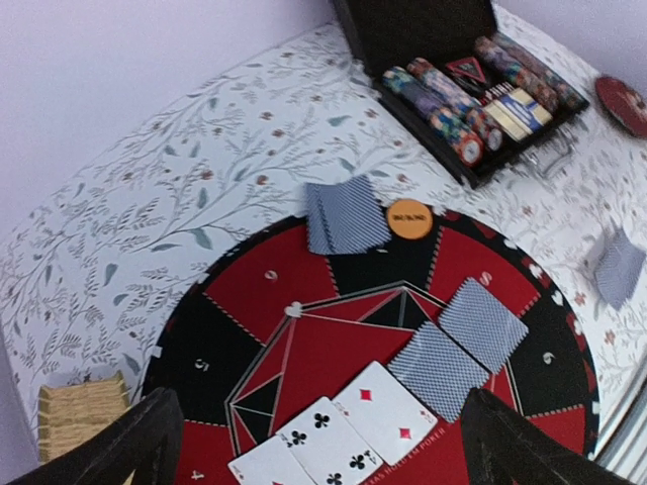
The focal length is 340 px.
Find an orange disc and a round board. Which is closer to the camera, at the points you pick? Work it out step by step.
Orange disc: at (409, 217), depth: about 36.1 cm
Round board: at (284, 322), depth: about 32.6 cm
Comparison: 32.6 < 36.1
Closer: round board
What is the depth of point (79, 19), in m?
0.29
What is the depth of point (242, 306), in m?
0.34
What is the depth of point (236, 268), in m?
0.35
